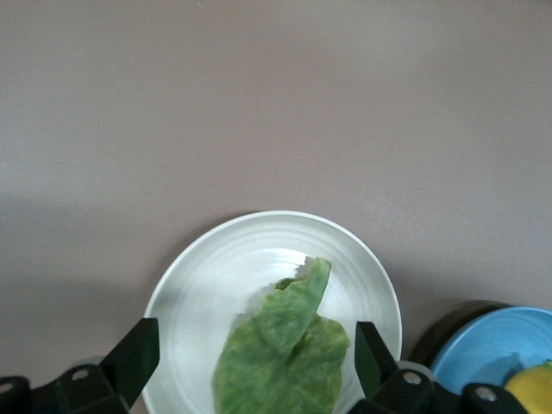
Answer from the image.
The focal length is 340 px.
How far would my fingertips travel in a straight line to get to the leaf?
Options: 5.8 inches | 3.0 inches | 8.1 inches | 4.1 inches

4.1 inches

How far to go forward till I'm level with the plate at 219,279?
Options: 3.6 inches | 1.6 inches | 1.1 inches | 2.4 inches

3.6 inches

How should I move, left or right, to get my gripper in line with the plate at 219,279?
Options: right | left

left

